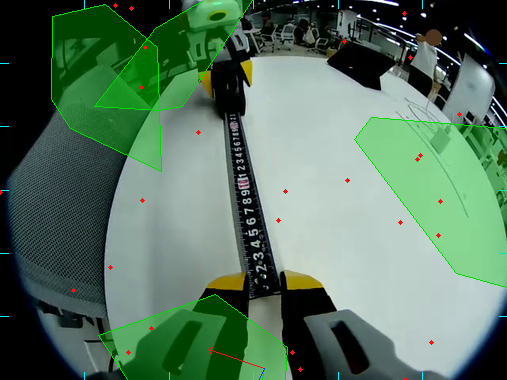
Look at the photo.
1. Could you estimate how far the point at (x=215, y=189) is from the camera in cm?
Approximately 17.4 cm
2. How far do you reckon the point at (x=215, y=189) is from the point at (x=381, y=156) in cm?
Approximately 22.9 cm
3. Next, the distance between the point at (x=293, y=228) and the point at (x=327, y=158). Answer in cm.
Approximately 10.0 cm
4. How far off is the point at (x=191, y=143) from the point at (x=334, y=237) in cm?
Approximately 21.5 cm
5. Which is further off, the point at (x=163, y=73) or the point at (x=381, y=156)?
The point at (x=163, y=73)
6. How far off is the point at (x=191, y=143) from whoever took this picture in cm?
Approximately 21.7 cm
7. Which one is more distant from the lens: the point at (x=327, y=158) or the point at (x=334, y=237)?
The point at (x=327, y=158)
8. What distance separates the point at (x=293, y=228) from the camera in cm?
Approximately 14.9 cm
